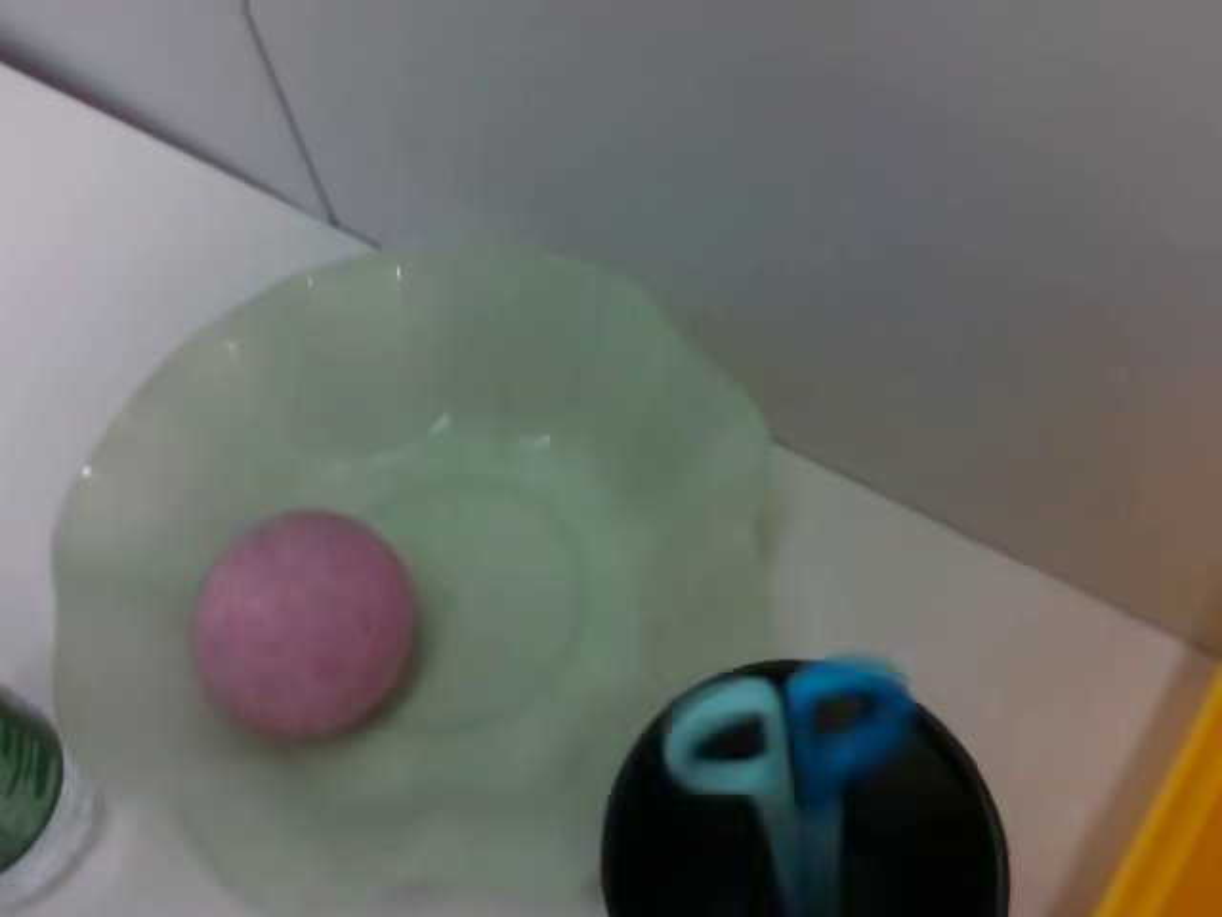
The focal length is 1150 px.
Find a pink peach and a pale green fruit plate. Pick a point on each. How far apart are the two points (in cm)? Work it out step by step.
Pink peach: pixel (302, 621), depth ≈ 32.5 cm
Pale green fruit plate: pixel (632, 381), depth ≈ 37.9 cm
Offset across the image ≈ 11.7 cm
Depth offset = 37.9 − 32.5 = 5.4 cm
Distance = √(offset across the image² + depth offset²) = √(11.7² + 5.4²) = 12.9 cm
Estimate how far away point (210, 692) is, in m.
0.339
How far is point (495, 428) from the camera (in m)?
0.413
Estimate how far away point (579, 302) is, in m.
0.385
